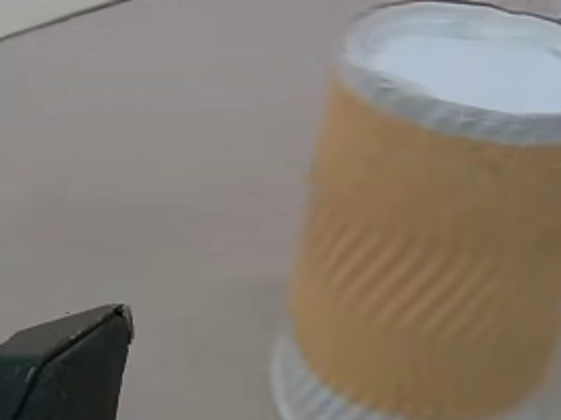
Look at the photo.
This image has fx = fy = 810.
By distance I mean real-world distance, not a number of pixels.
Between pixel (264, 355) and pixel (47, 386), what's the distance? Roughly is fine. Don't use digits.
one hundred twenty-three millimetres

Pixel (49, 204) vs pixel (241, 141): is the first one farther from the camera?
no

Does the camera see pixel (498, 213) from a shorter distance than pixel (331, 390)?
yes

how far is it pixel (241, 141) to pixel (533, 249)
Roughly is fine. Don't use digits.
one hundred forty-two millimetres

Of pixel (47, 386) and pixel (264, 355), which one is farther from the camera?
pixel (264, 355)

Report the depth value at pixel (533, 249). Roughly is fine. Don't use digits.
one hundred fifty-one millimetres

